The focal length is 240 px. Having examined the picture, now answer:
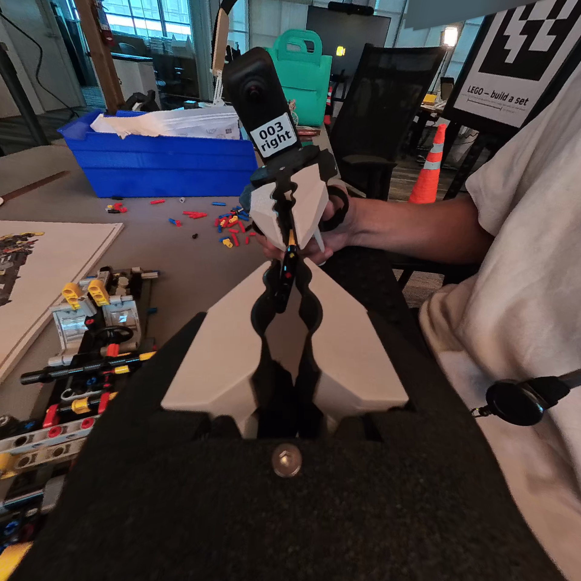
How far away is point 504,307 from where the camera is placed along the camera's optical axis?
0.216 metres

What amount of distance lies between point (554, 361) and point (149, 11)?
25.091 ft

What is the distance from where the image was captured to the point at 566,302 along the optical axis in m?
0.182

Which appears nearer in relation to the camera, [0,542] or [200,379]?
[200,379]

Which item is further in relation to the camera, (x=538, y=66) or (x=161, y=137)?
(x=538, y=66)

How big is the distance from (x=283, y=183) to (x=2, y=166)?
64.2cm

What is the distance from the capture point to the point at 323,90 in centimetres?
112.5

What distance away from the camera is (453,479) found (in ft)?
0.164

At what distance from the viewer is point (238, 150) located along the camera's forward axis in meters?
0.427

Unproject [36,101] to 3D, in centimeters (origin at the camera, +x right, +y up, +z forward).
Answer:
(-384.3, 285.4, 368.7)

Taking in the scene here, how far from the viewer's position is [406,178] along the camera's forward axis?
125.46 inches

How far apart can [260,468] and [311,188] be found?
0.172 m

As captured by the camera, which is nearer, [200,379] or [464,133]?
[200,379]

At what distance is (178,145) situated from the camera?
1.305 feet

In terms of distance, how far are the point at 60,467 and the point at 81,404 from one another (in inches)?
1.35

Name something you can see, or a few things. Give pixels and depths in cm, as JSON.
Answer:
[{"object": "half-built lego chassis", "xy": [91, 355], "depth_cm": 17.7}, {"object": "black beam", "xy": [287, 276], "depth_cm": 13.9}]

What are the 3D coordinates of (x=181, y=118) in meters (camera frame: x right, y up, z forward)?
(-0.180, 0.283, 0.401)

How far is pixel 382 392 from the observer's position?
0.219 feet
